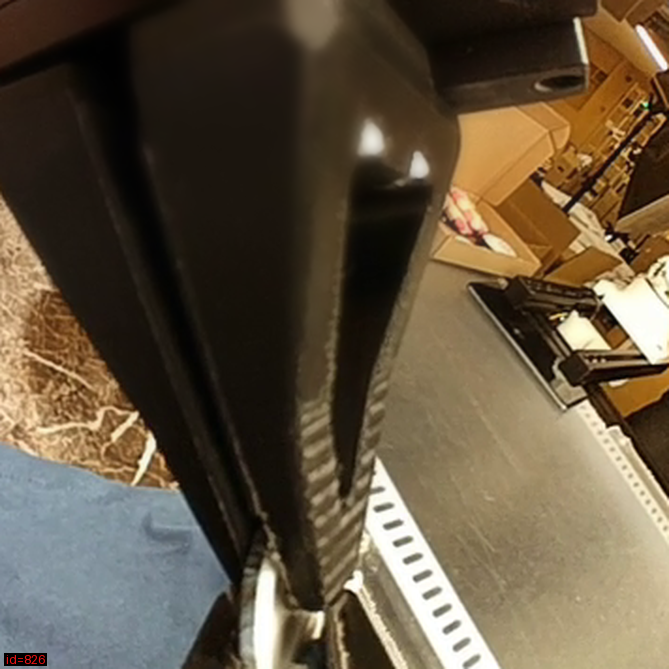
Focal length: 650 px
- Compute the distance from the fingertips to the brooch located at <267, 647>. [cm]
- 2.1cm
